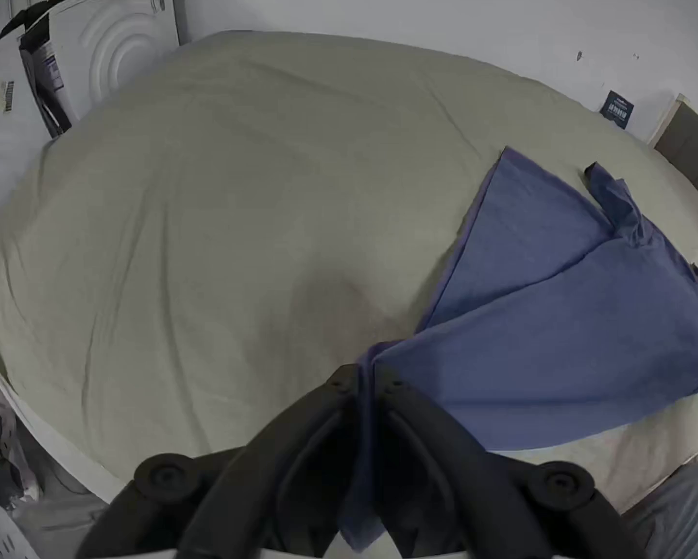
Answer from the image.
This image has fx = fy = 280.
Query: Tell me how far into the scene pixel (598, 348) sits, measured from the camera. (in cm) Leave out the unit.
Result: 17.6
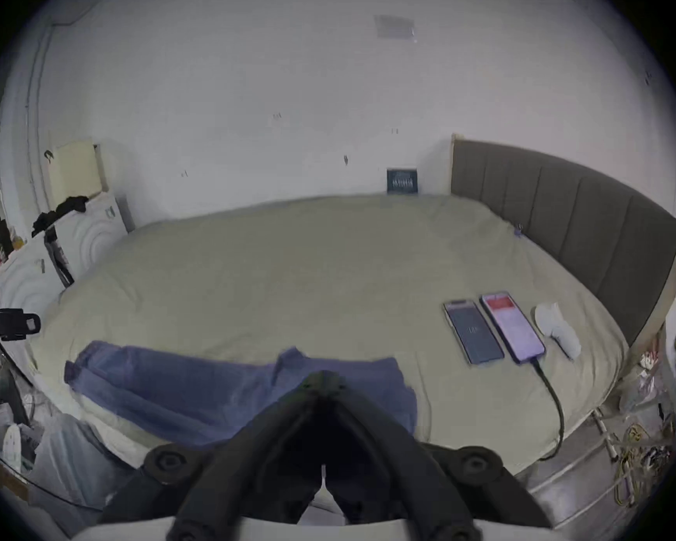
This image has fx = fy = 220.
Query: Tell me how far into the scene pixel (209, 383) sits, measured from the camera. (in cm) Leave out the unit.
Result: 22.9
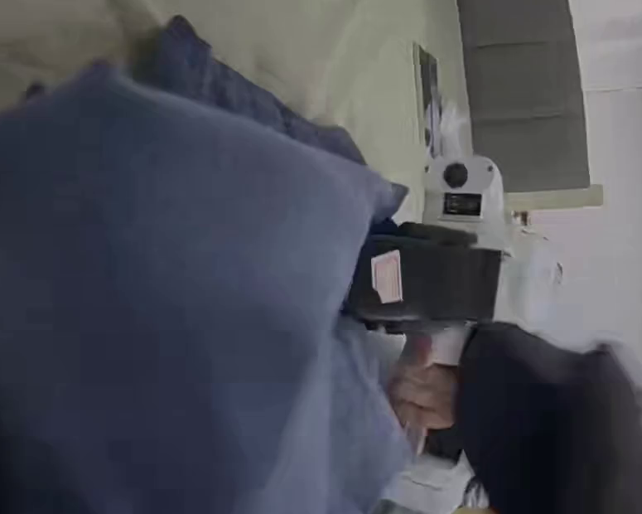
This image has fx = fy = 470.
Query: Tell me how far into the scene pixel (79, 31) sits, measured from the camera. (in cm) Leave out the unit.
Result: 8.5
